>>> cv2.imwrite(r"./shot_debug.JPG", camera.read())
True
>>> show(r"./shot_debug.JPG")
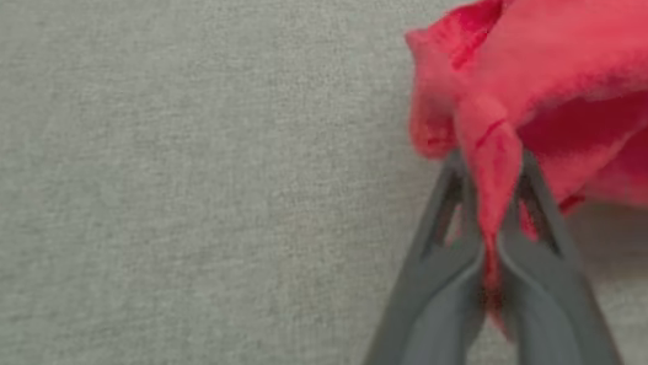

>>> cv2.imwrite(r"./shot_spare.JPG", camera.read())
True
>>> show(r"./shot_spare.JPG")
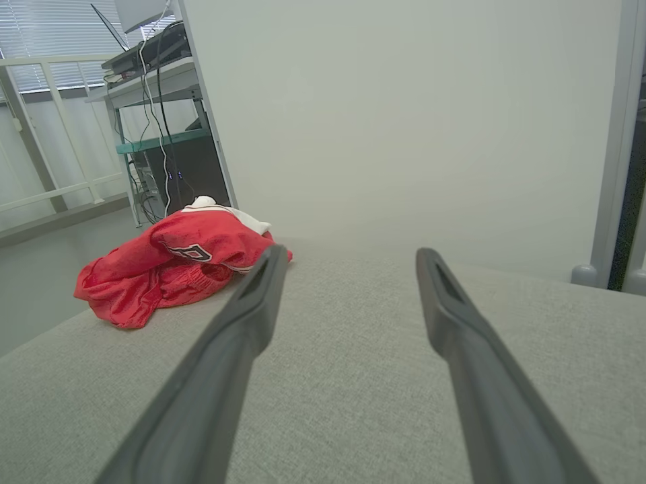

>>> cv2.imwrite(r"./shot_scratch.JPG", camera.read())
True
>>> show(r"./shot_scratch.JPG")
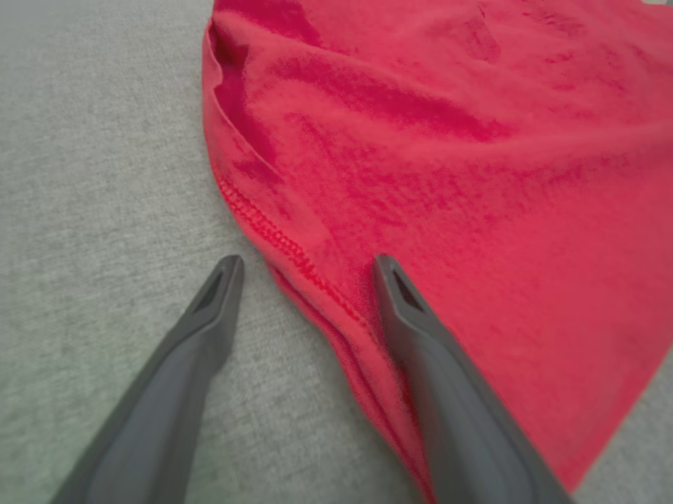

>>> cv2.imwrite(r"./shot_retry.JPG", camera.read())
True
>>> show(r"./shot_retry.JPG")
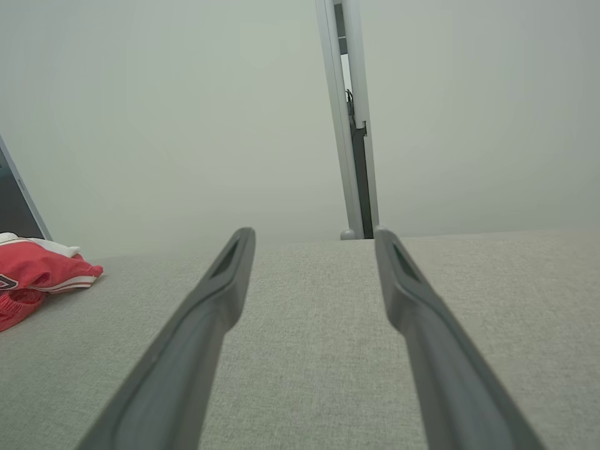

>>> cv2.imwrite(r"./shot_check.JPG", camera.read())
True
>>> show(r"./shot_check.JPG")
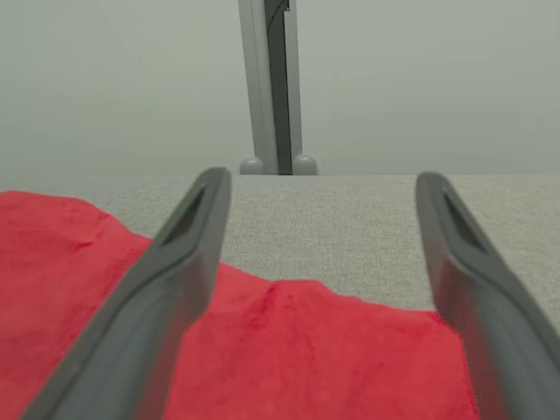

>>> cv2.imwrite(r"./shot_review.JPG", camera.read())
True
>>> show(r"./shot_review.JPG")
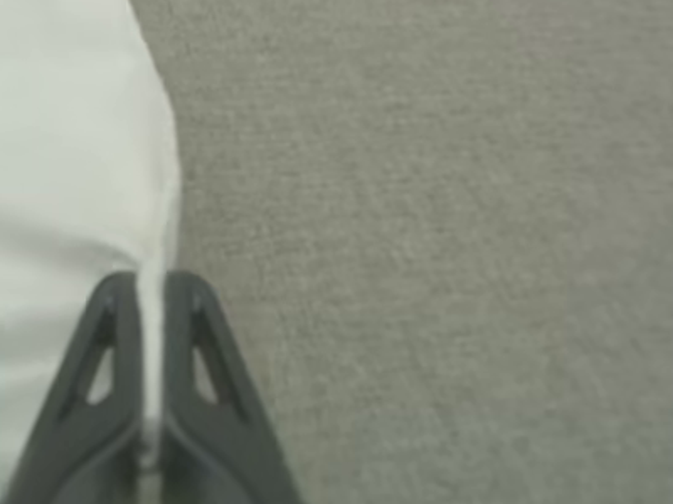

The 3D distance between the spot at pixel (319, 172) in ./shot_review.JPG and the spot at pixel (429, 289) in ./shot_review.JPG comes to 36 millimeters.
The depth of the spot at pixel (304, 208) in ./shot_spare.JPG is 940 millimeters.
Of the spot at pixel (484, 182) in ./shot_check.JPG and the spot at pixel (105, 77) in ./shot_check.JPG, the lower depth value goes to the spot at pixel (484, 182) in ./shot_check.JPG.
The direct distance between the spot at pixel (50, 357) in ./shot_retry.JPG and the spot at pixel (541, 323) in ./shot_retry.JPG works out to 487 millimeters.
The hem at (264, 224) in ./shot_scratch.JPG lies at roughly 103 millimeters from the camera.
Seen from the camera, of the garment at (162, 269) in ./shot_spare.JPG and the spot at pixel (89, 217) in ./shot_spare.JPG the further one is the spot at pixel (89, 217) in ./shot_spare.JPG.
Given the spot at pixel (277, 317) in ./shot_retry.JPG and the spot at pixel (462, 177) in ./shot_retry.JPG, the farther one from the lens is the spot at pixel (462, 177) in ./shot_retry.JPG.
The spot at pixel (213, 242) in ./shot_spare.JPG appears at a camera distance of 396 millimeters.
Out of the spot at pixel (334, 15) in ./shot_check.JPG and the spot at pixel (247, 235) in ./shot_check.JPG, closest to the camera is the spot at pixel (247, 235) in ./shot_check.JPG.
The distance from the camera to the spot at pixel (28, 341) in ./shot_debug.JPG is 171 millimeters.
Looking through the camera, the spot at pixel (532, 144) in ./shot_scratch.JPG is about 135 millimeters away.
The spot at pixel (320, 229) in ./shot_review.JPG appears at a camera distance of 169 millimeters.
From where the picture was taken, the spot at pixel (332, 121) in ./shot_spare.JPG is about 766 millimeters away.
